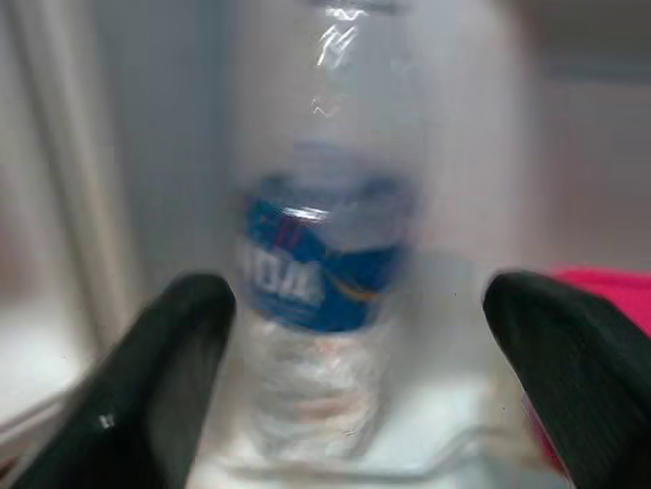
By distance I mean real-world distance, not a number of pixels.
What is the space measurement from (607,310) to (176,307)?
7.5 centimetres

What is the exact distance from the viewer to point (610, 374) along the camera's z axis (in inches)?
2.38

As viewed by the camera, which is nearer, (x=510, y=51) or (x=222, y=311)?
(x=222, y=311)

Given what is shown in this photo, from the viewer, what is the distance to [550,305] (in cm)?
7.6

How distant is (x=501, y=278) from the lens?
0.095 meters

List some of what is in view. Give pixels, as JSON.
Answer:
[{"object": "bottle", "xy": [324, 307]}]

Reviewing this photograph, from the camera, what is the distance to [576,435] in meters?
0.070

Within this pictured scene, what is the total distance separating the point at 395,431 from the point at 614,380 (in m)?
0.184

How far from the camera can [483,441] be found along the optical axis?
229 mm

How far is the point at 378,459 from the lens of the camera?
0.707 ft

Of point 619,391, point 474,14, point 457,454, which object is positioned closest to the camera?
point 619,391

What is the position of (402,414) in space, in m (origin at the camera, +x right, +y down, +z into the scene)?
(0.041, 0.094, 0.231)

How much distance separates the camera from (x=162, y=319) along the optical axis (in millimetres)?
71

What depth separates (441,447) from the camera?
0.224m

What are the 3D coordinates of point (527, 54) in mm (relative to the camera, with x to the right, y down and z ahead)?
(93, -89, 193)

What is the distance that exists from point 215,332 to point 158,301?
0.046 ft

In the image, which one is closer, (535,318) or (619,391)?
(619,391)

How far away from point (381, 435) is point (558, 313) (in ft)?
0.571
